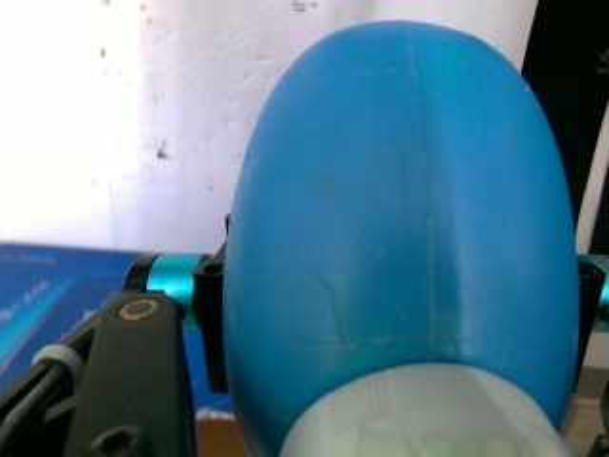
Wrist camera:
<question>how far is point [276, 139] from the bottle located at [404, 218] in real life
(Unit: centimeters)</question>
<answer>approx. 2.7 cm</answer>
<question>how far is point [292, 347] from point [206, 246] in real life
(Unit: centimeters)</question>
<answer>approx. 29.0 cm</answer>
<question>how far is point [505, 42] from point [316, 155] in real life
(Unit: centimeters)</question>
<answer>approx. 28.2 cm</answer>
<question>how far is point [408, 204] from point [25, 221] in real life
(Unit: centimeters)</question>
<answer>approx. 36.1 cm</answer>
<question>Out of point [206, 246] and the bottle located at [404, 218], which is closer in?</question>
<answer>the bottle located at [404, 218]</answer>
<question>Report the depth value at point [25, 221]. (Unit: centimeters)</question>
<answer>approx. 34.0 cm</answer>
